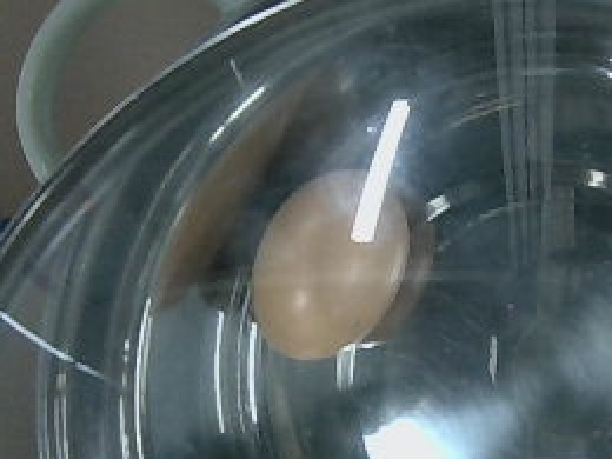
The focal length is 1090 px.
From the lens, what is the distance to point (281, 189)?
247 millimetres

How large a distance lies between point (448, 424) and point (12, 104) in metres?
0.214

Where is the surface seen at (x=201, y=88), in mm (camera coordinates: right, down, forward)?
(-19, -26, 212)

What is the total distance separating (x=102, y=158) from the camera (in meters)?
0.214

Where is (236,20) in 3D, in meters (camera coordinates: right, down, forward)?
(-0.012, -0.038, 0.210)

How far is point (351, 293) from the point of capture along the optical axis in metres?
0.279

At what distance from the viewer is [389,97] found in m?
0.228

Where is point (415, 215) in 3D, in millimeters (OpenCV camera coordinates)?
(27, -4, 268)

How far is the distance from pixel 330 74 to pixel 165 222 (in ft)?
0.153

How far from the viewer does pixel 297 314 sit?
280mm

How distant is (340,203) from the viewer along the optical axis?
0.851ft

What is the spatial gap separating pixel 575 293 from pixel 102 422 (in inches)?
5.01

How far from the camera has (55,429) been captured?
236 millimetres

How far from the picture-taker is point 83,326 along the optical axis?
23.5cm

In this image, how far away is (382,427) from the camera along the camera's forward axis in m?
0.292
